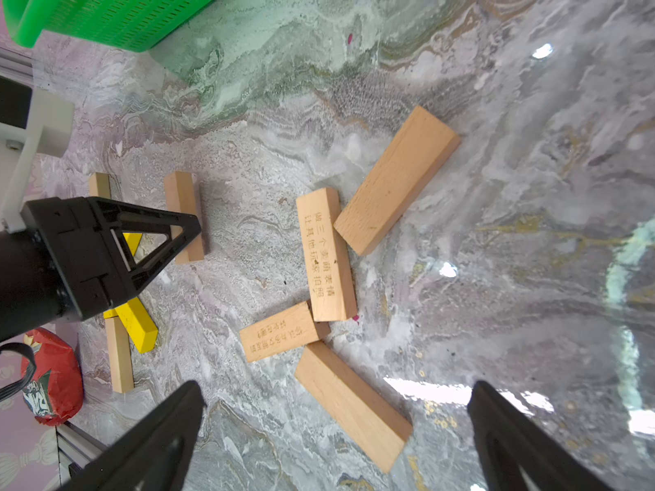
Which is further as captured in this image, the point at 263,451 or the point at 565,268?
the point at 263,451

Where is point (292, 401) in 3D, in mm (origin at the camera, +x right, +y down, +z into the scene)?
(-26, 109, 210)

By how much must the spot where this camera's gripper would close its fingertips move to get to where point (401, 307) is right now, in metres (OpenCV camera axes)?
(0.040, -0.016, 0.061)

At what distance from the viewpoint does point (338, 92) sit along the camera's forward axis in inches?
6.83

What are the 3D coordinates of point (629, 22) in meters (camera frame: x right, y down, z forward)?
(0.115, -0.079, 0.101)

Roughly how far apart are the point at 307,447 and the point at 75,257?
190 mm

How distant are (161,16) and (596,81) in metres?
0.310

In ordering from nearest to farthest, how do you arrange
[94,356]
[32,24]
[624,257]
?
[624,257] → [32,24] → [94,356]

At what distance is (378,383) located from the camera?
16.9 centimetres

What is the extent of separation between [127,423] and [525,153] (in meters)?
0.520

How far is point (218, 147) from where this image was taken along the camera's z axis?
0.801 feet

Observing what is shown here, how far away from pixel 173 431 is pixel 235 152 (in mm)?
197

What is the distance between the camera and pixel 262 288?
222mm

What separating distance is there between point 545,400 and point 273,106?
22.7cm

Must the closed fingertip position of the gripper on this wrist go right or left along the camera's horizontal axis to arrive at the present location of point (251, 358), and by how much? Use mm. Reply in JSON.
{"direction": "left", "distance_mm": 60}

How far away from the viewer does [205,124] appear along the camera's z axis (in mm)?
253

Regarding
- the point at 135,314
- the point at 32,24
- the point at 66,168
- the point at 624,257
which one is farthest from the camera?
the point at 66,168

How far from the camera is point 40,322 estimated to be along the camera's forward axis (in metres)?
0.162

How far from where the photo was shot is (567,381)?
0.385 feet

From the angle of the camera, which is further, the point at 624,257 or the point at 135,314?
the point at 135,314

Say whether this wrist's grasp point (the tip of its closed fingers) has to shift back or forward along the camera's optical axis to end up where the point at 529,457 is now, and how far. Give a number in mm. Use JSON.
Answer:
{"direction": "back", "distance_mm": 29}

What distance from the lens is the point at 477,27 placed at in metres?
0.129

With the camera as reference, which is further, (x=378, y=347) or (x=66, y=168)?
(x=66, y=168)

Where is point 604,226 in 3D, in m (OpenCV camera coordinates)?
(0.111, -0.007, 0.108)

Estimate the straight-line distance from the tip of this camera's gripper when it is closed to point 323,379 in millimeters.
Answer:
84

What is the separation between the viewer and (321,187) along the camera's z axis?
0.605ft
